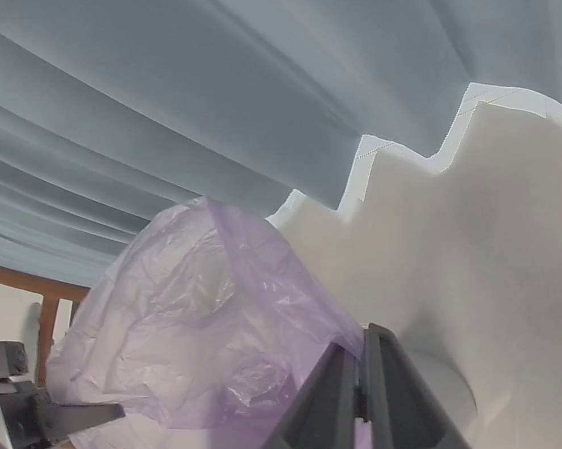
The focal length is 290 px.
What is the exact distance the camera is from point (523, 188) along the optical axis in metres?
0.292

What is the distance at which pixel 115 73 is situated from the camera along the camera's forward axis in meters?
0.285

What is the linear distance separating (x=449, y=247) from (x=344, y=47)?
0.962ft

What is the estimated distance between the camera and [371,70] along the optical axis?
26.9 cm

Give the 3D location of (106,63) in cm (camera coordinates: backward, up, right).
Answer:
(-27.7, 16.1, -19.6)

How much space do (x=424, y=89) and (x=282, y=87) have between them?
0.198 meters

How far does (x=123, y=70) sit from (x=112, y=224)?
0.587 metres

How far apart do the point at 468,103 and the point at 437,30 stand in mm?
151

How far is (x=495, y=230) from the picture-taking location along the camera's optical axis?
313mm

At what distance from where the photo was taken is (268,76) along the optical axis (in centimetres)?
38.0

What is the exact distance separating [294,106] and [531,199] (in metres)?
0.357

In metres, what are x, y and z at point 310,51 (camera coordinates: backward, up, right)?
(-0.280, 0.181, 0.024)

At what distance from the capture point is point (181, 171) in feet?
1.680

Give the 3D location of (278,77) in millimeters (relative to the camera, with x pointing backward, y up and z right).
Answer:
(-387, 203, -11)

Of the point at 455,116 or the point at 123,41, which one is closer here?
the point at 123,41

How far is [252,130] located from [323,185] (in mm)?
153

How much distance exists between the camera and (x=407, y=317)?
0.388 metres

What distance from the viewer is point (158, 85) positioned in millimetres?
311

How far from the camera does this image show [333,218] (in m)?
0.548

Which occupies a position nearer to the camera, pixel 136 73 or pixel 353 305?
pixel 136 73

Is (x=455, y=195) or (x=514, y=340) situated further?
(x=455, y=195)
